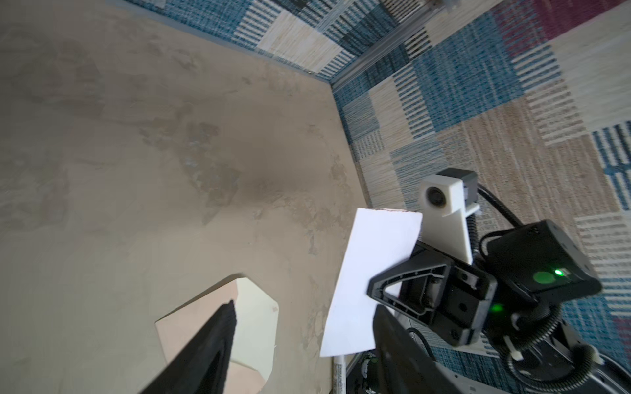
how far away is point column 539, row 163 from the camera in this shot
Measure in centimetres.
Point column 539, row 163 sits about 51.0 centimetres away.

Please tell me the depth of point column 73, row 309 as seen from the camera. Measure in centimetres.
Estimated at 23.2 centimetres.

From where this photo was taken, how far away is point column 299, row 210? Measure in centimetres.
That's 50.8 centimetres.

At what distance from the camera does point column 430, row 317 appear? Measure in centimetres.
Estimated at 21.5 centimetres.

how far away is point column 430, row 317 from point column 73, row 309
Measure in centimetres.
Around 36.5 centimetres, point to point.

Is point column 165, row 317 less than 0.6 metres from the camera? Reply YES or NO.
YES

